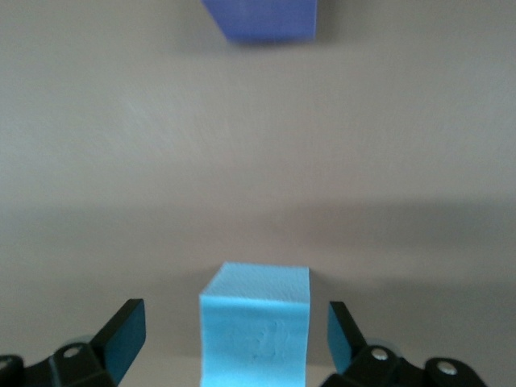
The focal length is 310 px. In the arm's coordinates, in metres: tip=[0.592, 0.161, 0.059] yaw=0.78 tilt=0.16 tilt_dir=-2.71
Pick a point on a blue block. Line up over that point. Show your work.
Blue block: pixel (254, 322)
Where the gripper would land: (240, 306)
Error right in the picture: about 0.007 m
Error up in the picture: about -0.008 m
Picture right, in the arm's axes = (cos(yaw), sin(yaw)) = (cos(0.78), sin(0.78)) = (0.711, 0.703)
Picture up, in the arm's axes = (-sin(yaw), cos(yaw)) = (-0.703, 0.711)
Move = error right * picture right + error up * picture up = 0.007 * (0.711, 0.703) + (-0.008) * (-0.703, 0.711) = (0.011, -0.001) m
New position = tip + move = (0.592, 0.161) + (0.011, -0.001) = (0.603, 0.160) m
Length of the move = sqrt(0.011^2 + (-0.001)^2) = 0.011 m
Lined up before the move (within 0.02 m)? 0.011 < 0.02, so yes
